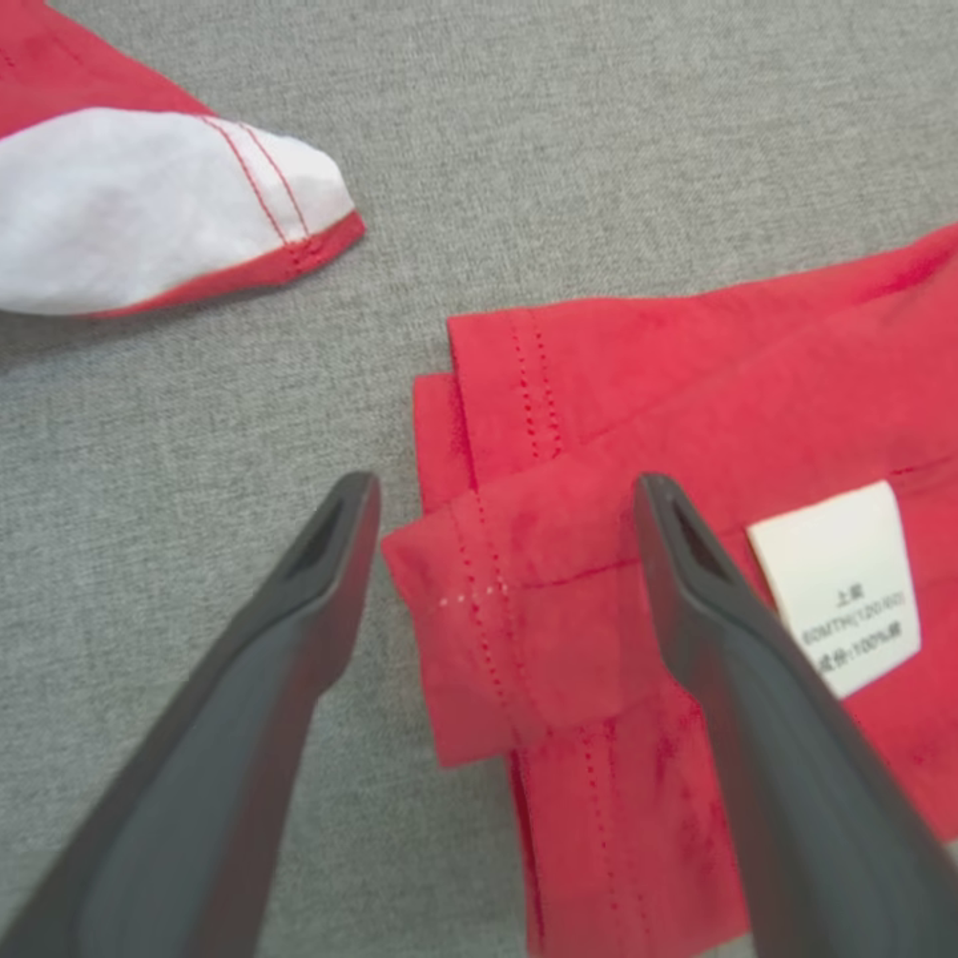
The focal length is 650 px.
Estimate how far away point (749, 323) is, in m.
0.14
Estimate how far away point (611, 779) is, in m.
0.11
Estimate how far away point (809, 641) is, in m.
0.11
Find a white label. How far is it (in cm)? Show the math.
Pixel: (840, 584)
Opposite edges: (817, 503), (877, 678)
Size in the image = √((877 - 817)² + (678 - 503)²) = 185 px
Physical size ≈ 3.2 cm
Depth = focal length × physical size / size in the image = 650 × 3.2 / 185 = 11.2 cm
